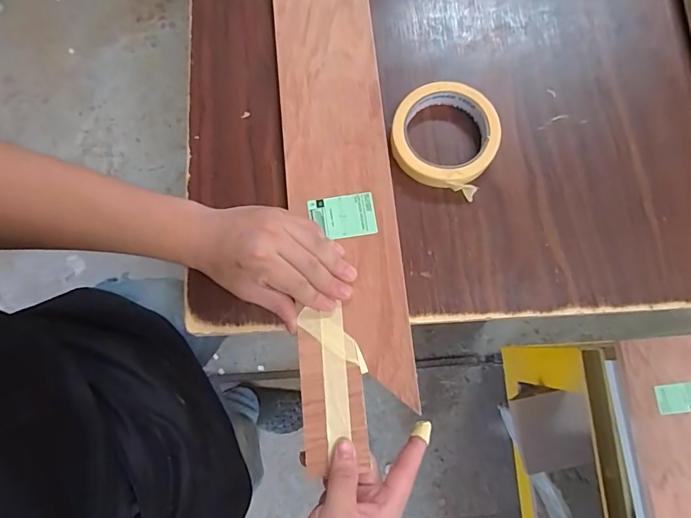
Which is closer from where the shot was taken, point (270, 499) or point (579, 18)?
point (579, 18)

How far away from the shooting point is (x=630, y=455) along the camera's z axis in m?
0.63

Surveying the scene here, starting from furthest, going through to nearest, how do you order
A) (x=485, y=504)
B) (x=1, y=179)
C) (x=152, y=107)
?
(x=152, y=107)
(x=485, y=504)
(x=1, y=179)

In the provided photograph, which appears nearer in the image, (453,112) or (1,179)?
(1,179)

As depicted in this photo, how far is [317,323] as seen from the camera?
380mm

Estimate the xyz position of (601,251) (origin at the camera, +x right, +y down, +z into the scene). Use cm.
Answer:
(23.9, -0.7, 40.6)

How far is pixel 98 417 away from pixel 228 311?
0.13m

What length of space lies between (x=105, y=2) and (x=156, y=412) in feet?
5.72

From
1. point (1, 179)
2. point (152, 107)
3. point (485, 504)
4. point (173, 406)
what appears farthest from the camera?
point (152, 107)

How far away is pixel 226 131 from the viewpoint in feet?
1.44

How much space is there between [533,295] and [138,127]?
146.4cm

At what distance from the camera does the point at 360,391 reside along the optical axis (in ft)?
1.20

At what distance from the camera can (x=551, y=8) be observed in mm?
470

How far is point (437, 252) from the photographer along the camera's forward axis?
411mm

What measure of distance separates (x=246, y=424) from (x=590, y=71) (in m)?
0.59

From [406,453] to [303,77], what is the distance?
0.36 meters

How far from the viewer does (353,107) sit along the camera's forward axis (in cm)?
41.7

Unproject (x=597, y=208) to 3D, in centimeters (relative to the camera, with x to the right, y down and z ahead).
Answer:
(23.9, -4.8, 41.3)

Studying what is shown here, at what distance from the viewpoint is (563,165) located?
0.42 meters

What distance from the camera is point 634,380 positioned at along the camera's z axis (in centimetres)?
63.8

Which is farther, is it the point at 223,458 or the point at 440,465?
the point at 440,465

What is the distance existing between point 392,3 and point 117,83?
1392 millimetres

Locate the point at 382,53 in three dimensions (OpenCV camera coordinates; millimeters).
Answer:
(40, -219, 463)
